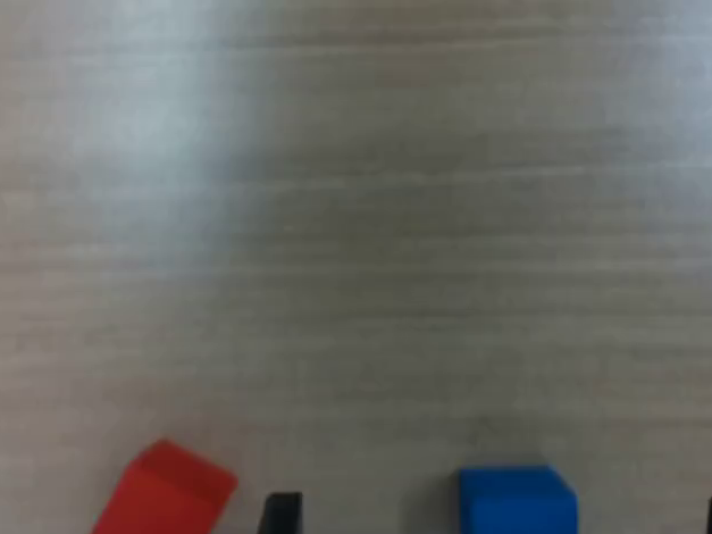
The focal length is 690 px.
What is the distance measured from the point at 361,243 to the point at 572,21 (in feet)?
0.28

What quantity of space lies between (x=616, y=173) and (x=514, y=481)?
8.8 cm

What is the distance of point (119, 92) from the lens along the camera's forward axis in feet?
0.64

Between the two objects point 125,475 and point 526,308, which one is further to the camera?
point 526,308

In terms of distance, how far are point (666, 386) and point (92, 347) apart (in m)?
0.16

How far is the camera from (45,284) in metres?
0.20

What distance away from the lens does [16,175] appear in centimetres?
19.8

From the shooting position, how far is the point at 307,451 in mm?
197

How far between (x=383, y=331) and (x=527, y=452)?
0.173 feet

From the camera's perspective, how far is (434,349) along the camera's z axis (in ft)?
0.64

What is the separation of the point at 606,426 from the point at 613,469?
0.040 feet

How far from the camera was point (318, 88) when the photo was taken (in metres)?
0.19

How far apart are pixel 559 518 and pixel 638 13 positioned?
135mm

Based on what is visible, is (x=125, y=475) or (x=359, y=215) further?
(x=359, y=215)

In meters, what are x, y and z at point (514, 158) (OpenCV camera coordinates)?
(0.044, -0.030, 0.193)

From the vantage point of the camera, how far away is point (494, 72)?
0.19m

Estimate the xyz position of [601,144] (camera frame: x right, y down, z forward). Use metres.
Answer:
(0.067, -0.034, 0.193)

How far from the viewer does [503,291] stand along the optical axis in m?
0.19

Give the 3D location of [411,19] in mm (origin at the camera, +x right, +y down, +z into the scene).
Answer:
(15, -68, 193)

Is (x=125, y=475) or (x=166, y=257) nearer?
(x=125, y=475)

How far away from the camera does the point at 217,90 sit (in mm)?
195
